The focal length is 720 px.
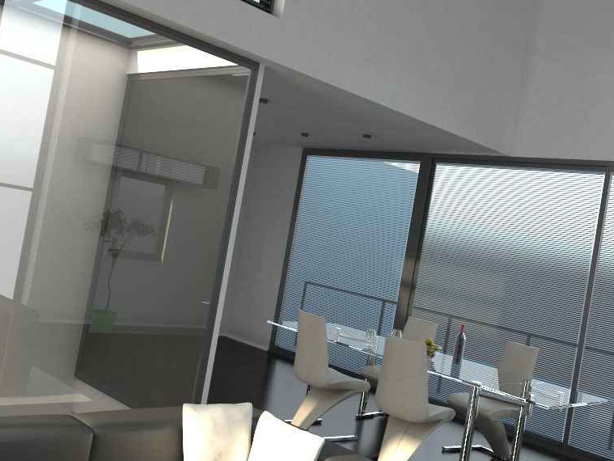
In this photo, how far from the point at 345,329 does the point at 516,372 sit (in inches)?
64.5

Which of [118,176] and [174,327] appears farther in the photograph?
[174,327]

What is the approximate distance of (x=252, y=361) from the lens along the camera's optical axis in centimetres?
842

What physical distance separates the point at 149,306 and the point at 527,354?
10.6ft

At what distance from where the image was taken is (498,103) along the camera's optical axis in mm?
7031

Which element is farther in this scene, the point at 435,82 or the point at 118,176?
the point at 435,82

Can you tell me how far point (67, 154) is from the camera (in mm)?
4104

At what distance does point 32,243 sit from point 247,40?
191cm

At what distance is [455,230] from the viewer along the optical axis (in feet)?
25.2

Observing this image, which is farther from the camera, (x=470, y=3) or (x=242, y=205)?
(x=242, y=205)

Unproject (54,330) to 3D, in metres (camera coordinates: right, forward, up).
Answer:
(-1.47, 4.17, -0.58)

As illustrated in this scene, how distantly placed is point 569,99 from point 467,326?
96.7 inches

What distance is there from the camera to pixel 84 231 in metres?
4.24

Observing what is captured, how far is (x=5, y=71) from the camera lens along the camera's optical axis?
3.80 meters

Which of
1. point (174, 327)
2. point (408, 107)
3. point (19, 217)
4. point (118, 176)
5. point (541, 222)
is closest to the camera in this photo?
point (19, 217)

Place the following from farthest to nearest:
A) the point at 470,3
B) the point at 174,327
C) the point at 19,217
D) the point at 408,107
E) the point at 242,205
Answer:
the point at 242,205
the point at 470,3
the point at 408,107
the point at 174,327
the point at 19,217

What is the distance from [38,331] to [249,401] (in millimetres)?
2767

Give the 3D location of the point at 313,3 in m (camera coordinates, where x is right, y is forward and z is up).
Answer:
(0.05, 5.13, 1.63)

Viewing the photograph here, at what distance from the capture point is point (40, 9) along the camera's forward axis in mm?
3890

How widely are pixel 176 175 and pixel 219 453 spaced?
2.10 metres

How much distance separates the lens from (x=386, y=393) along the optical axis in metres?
5.16

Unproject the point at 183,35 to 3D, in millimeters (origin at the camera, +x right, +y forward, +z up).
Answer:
(-793, 4554, 1252)

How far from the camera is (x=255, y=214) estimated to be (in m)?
9.89
